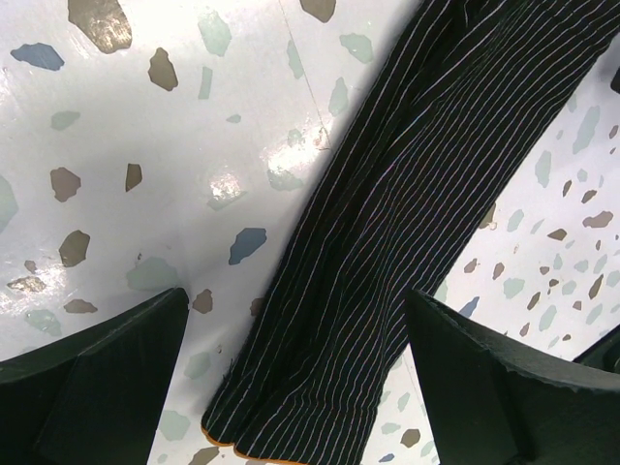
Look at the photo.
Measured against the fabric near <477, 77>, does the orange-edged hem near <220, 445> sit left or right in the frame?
left

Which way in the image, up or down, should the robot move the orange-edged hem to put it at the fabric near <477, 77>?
up

